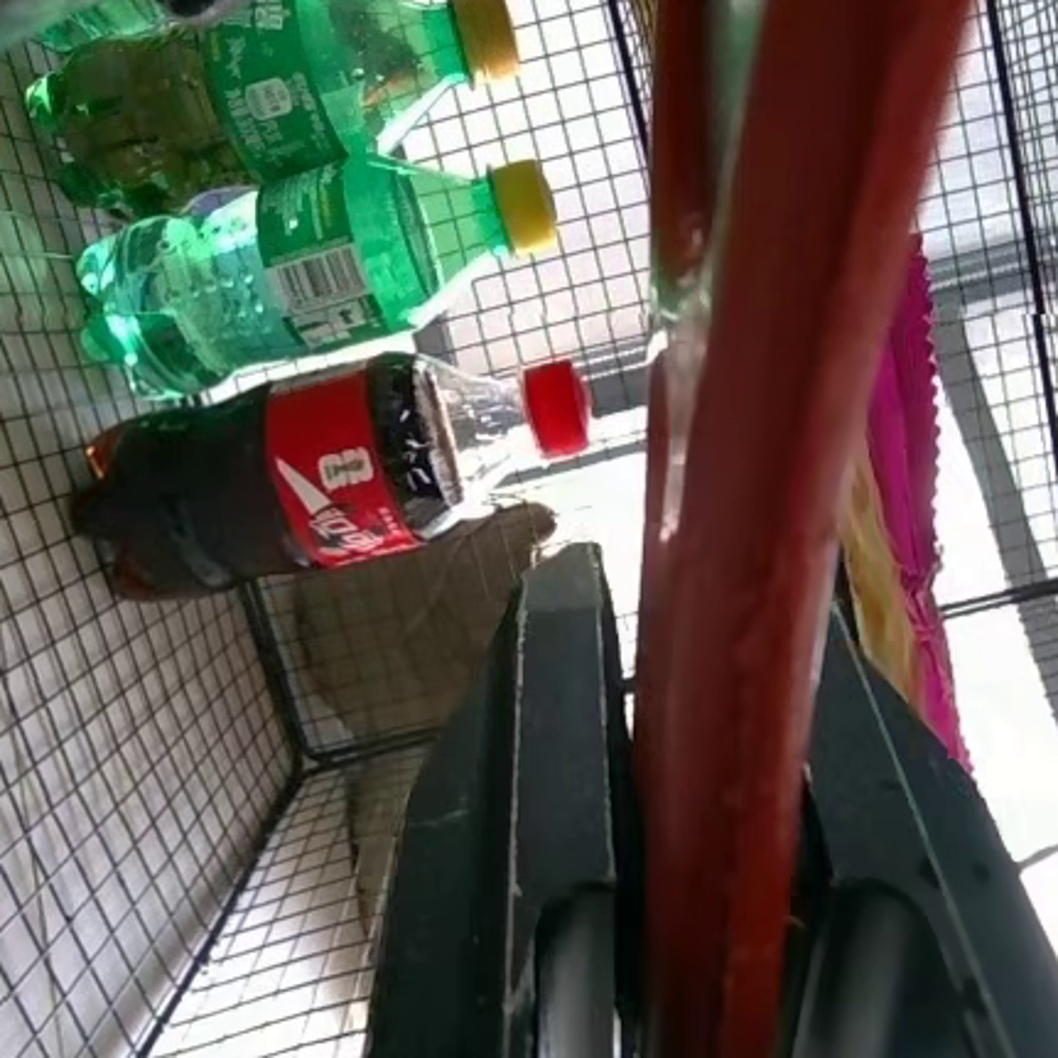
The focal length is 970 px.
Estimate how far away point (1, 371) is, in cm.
26.9
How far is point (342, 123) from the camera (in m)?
0.308
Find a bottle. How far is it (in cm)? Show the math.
Pixel: (339, 470)
Edges: (80, 532), (586, 403)
Apparent size = sqrt((586 - 80)^2 + (532 - 403)^2) = 522 px
Physical size ≈ 15.4 cm
Depth = focal length * physical size / apparent size = 970 * 15.4 / 522 = 28.6 cm
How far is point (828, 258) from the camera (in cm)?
4.6
